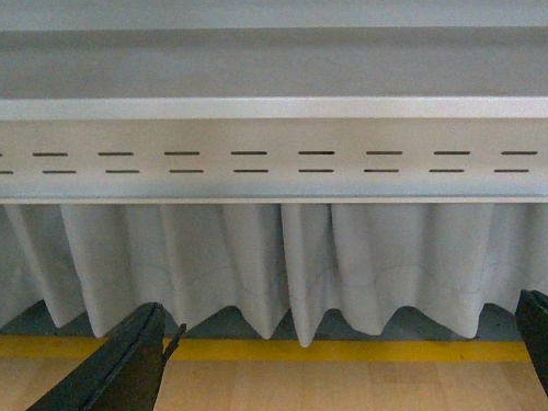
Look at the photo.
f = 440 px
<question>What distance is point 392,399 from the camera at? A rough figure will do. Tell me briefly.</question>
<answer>From the lens, point 392,399 is about 72 cm away.</answer>
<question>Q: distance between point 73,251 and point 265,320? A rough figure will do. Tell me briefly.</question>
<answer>In the real scene, point 73,251 and point 265,320 are separated by 35 cm, point to point.</answer>
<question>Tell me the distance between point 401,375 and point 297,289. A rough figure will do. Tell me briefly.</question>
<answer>The Euclidean distance from point 401,375 to point 297,289 measures 25 cm.</answer>
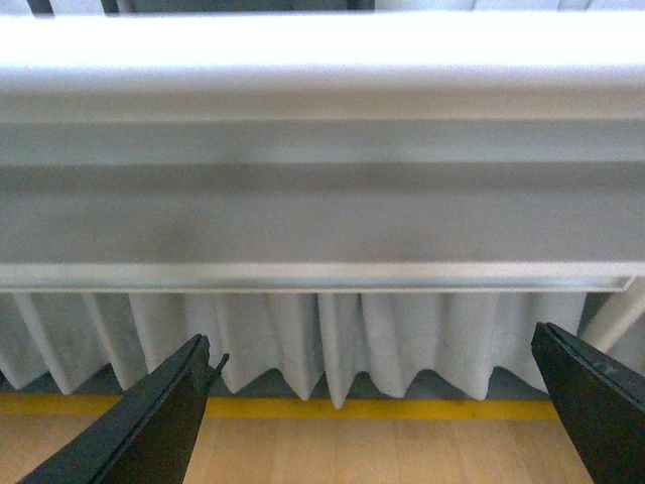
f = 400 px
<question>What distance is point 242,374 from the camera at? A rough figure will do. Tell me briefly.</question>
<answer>From the lens, point 242,374 is about 75 cm away.</answer>
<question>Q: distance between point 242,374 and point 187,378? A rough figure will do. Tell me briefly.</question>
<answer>In the real scene, point 242,374 and point 187,378 are separated by 71 cm, point to point.</answer>
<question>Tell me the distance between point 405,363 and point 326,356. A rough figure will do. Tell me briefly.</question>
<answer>The Euclidean distance from point 405,363 to point 326,356 measures 18 cm.</answer>
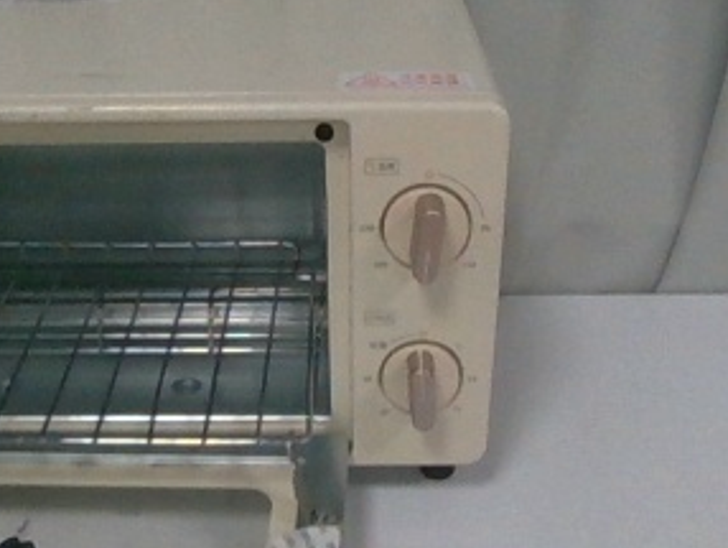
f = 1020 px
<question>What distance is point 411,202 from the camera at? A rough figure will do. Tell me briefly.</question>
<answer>From the lens, point 411,202 is about 42 cm away.</answer>
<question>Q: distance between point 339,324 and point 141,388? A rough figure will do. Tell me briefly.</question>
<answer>In the real scene, point 339,324 and point 141,388 are separated by 12 cm, point to point.</answer>
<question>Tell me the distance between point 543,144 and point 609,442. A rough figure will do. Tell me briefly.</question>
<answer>The Euclidean distance from point 543,144 to point 609,442 measures 19 cm.</answer>
